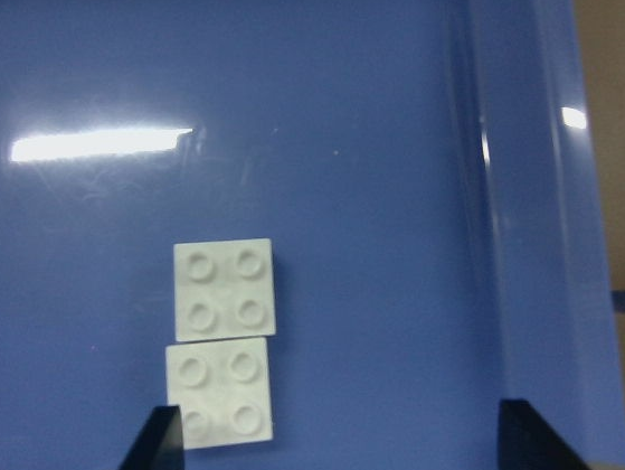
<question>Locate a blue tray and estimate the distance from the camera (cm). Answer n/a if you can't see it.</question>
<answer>519,182, 19.3 cm</answer>
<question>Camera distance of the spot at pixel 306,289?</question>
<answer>19.1 cm</answer>
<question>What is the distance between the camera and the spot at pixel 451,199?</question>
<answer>20.3 cm</answer>
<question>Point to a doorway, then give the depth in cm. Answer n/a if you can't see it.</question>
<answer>n/a</answer>
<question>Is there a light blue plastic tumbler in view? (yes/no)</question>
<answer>no</answer>
